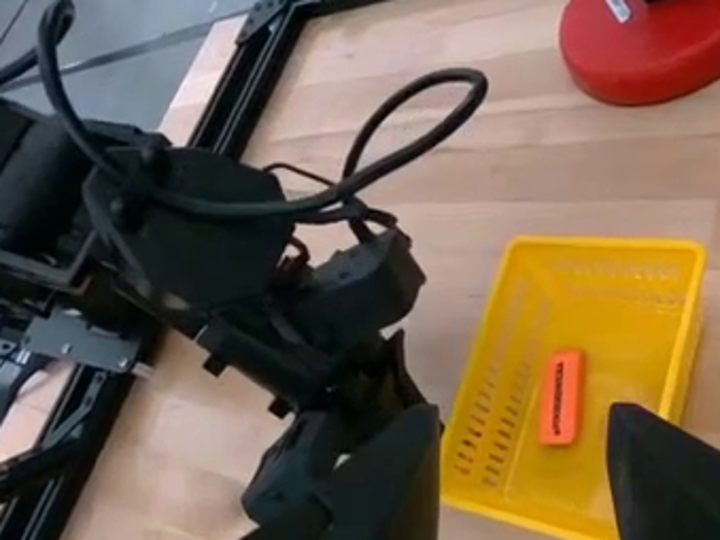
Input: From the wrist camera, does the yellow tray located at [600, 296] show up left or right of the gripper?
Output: Right
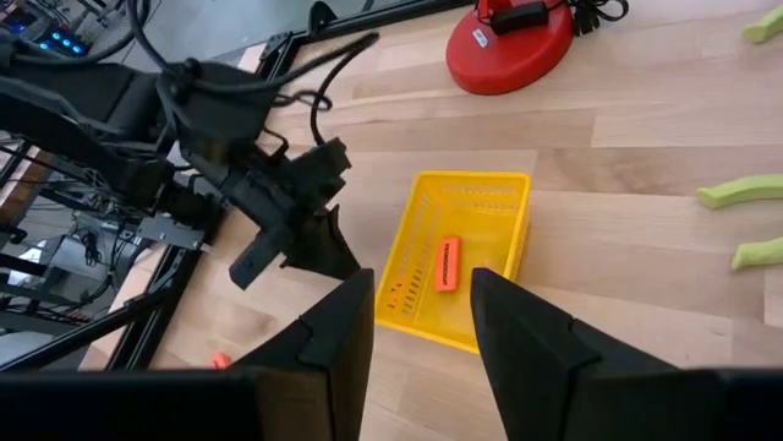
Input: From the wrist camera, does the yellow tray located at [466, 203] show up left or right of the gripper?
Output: Right
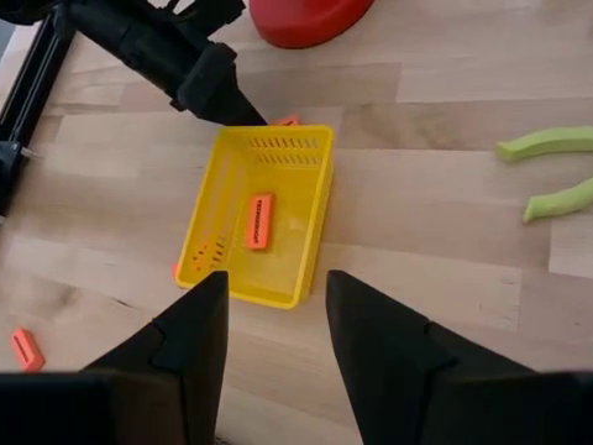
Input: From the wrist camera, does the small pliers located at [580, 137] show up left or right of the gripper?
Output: Right
